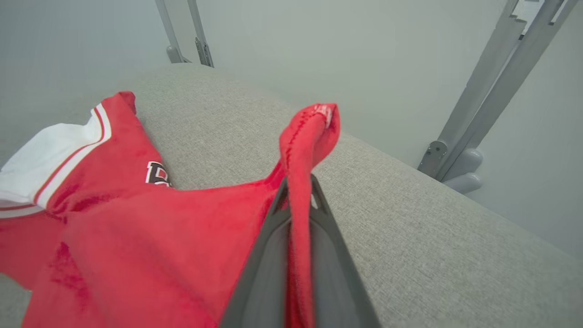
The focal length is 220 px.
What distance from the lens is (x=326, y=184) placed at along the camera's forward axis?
218 millimetres

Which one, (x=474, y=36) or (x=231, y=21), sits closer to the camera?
(x=474, y=36)

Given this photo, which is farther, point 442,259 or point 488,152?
point 488,152

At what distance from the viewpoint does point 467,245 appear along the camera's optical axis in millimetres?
177

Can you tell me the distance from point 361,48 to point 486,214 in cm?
41.1

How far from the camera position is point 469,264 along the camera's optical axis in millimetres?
165

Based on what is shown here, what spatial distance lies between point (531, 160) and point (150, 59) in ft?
3.803

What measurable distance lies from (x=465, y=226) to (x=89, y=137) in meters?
0.373

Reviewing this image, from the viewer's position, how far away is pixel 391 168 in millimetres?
247

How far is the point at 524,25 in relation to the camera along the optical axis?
0.301m

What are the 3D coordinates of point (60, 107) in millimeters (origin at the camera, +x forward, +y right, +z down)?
(347, -373, -90)

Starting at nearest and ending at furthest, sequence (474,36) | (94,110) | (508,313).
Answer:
1. (508,313)
2. (94,110)
3. (474,36)

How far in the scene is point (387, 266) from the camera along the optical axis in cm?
16.1

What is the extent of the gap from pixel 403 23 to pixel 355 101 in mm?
198

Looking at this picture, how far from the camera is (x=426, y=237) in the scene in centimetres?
18.1

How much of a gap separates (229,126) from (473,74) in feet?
1.344

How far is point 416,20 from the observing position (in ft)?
1.271

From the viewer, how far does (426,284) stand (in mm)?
153

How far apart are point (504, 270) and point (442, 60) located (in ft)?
1.199

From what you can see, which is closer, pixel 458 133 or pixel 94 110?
pixel 94 110

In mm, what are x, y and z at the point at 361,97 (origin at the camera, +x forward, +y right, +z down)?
(550, 173, -160)

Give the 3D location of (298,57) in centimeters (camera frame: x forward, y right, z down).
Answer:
(62.9, 2.0, -29.6)

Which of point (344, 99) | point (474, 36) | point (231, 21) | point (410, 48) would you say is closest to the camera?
point (474, 36)
